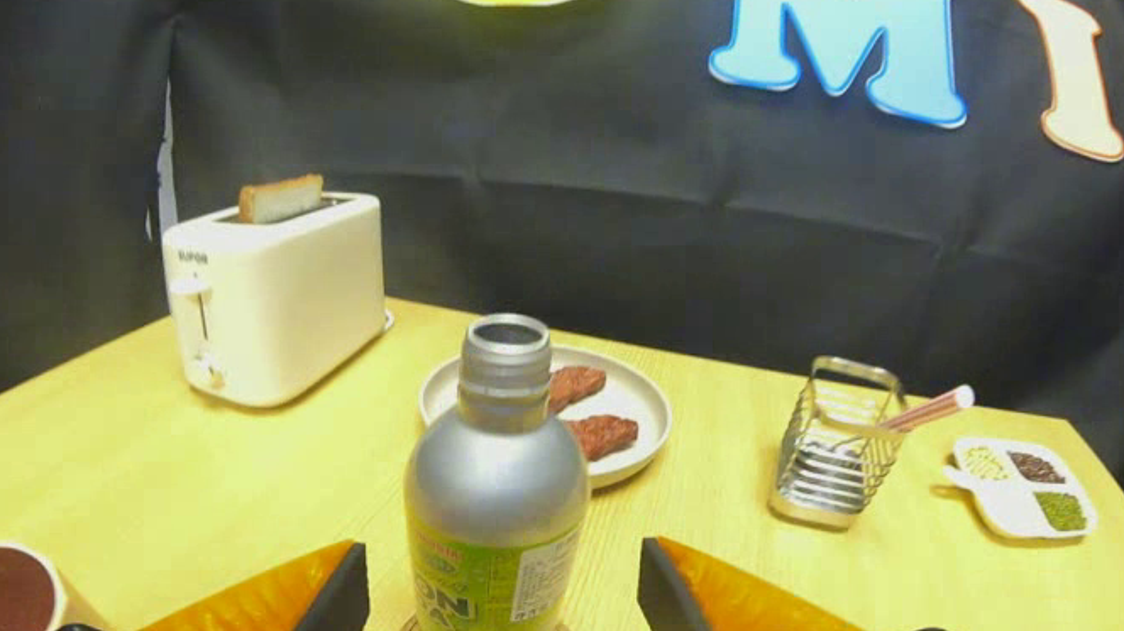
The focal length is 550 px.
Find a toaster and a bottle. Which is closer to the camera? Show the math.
Toaster: at (278, 293), depth ≈ 42.5 cm
Bottle: at (496, 506), depth ≈ 14.6 cm
Comparison: 14.6 < 42.5
Closer: bottle
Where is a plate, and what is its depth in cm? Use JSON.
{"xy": [637, 403], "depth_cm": 43.9}
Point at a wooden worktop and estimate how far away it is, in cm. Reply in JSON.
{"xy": [141, 464], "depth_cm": 35.9}
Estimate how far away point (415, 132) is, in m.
0.69
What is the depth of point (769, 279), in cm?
58.5
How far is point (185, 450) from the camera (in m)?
0.38
